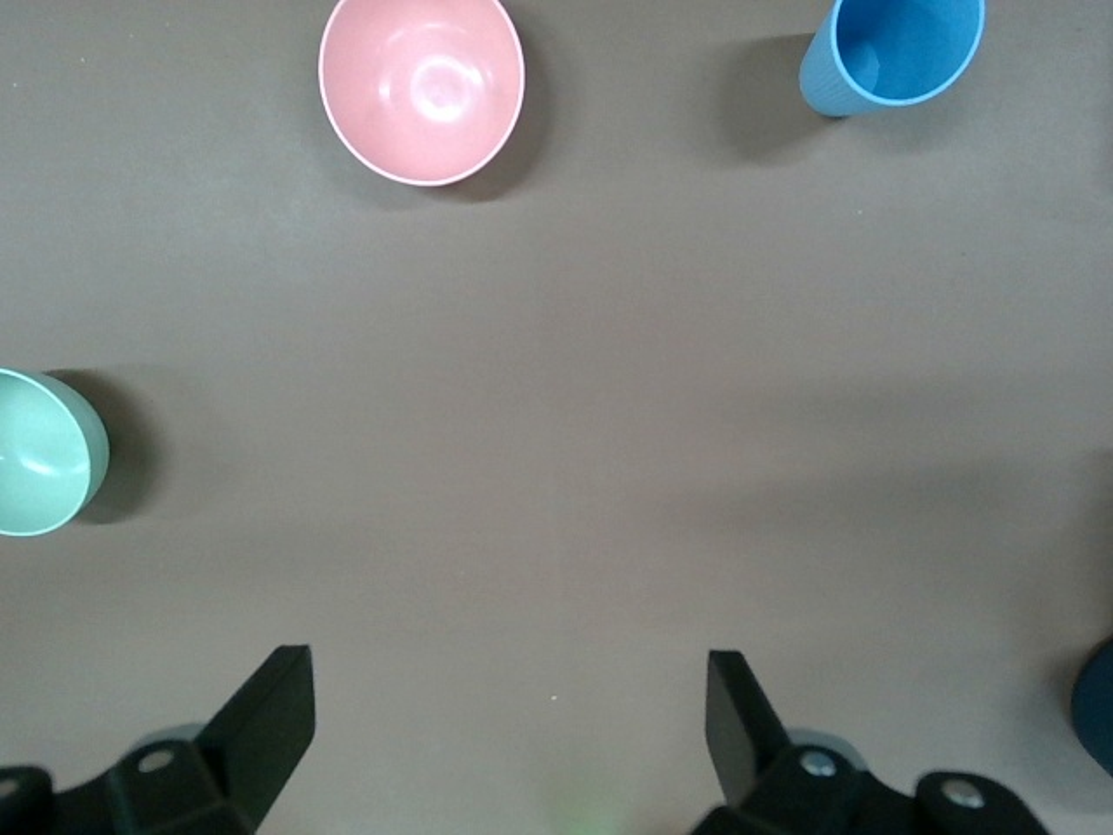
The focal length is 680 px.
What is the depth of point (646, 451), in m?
0.537
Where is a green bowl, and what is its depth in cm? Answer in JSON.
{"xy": [53, 434], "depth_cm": 54.8}
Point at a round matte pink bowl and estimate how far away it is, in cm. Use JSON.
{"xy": [423, 77], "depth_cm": 47.4}
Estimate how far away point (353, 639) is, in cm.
58.8
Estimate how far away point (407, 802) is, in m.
0.624
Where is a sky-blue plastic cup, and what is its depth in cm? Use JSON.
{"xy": [879, 53], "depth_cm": 45.7}
